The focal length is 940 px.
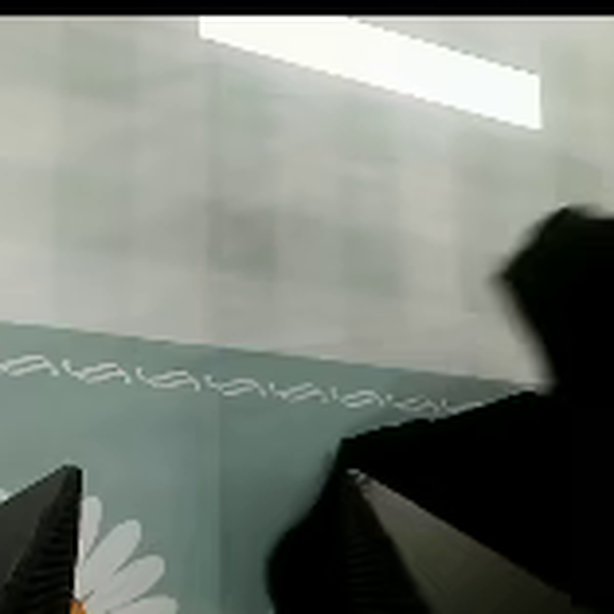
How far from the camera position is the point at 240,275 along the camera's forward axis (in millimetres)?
474

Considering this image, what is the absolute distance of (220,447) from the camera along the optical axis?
44.1 centimetres

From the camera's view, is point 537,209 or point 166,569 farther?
point 537,209

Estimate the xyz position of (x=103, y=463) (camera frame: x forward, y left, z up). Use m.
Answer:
(0.410, 0.090, -0.070)

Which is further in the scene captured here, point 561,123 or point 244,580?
point 561,123

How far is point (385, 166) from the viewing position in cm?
54.1

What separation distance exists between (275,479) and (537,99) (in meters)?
0.32

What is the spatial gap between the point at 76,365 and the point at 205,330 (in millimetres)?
68

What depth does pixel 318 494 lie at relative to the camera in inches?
18.08

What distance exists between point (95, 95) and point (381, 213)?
16.8cm

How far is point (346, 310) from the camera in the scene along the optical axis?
1.639ft

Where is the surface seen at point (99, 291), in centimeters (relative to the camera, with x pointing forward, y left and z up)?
(43.4, 9.7, 0.7)

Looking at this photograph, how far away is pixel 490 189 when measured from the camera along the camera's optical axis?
1.888 ft

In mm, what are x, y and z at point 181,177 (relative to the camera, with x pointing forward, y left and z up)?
(474, 63, 65)

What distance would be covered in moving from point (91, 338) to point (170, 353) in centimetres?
3.9

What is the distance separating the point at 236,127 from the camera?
499mm

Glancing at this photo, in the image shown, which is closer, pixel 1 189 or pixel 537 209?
pixel 1 189

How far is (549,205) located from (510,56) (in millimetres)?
101

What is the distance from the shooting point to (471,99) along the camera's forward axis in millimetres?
589

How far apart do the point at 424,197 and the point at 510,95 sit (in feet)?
0.35

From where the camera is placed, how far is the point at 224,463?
1.441 ft
